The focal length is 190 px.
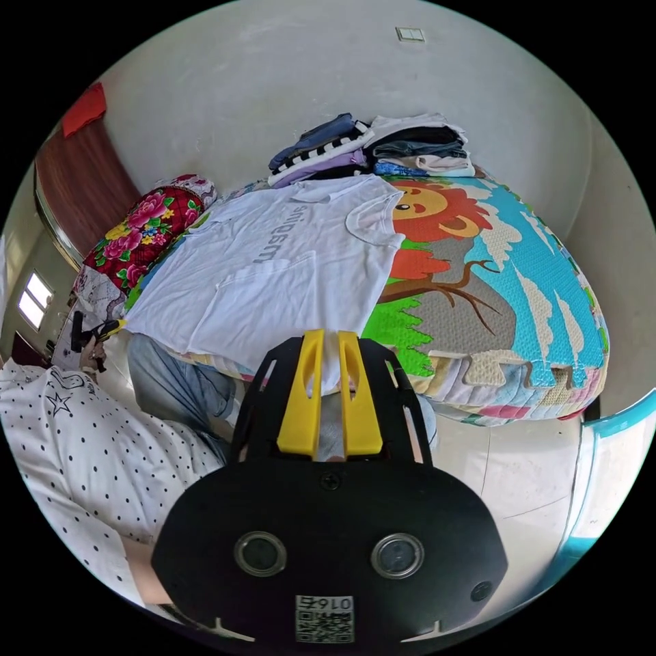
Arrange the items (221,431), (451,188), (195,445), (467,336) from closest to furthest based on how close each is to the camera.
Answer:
(467,336)
(195,445)
(451,188)
(221,431)

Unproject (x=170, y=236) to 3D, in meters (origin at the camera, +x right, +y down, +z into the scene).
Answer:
(-0.827, -0.491, 0.716)

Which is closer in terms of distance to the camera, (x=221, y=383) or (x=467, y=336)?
(x=467, y=336)

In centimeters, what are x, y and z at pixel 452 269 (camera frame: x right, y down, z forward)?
(17.3, -8.7, 23.0)

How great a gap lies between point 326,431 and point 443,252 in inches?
12.48

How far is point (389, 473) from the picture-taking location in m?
0.045

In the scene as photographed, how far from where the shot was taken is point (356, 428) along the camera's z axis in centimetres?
6.4

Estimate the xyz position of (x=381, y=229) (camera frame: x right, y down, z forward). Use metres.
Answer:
(0.093, -0.184, 0.310)

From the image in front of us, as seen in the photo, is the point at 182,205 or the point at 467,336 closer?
the point at 467,336

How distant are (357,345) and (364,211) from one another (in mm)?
372

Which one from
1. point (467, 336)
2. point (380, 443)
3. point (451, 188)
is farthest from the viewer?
point (451, 188)

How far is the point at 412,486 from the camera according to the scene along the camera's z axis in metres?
0.041

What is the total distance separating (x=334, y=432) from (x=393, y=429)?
0.674ft

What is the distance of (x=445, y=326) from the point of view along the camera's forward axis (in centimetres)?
19.2

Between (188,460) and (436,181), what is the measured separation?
948mm

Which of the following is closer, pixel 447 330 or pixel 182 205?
pixel 447 330

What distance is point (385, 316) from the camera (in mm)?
219

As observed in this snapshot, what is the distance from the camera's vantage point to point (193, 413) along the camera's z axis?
19.20 inches

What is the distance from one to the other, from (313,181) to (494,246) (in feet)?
1.918

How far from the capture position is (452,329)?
0.616ft

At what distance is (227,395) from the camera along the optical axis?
76.3 centimetres

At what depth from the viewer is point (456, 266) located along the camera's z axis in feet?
0.762

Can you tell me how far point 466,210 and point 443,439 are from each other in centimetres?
78.5
